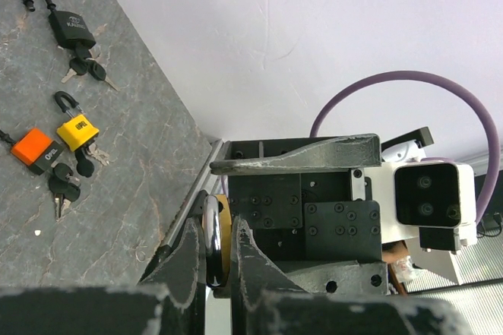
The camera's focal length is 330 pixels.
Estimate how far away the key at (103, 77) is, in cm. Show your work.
True size ≈ 6.1 cm
Edge pixels: (90, 64), (116, 91)
Apparent size = √((116 - 90)² + (91 - 64)²) = 37 px
Depth = focal length · true size / apparent size = 330 · 6.1 / 37 = 54.4 cm
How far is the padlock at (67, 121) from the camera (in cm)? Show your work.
True size ≈ 4.6 cm
Edge pixels: (56, 131), (82, 111)
Apparent size = √((82 - 56)² + (131 - 111)²) = 33 px
Depth = focal length · true size / apparent size = 330 · 4.6 / 33 = 46.0 cm
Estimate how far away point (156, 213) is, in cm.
55.6
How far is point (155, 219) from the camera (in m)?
0.547
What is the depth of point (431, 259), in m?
1.020
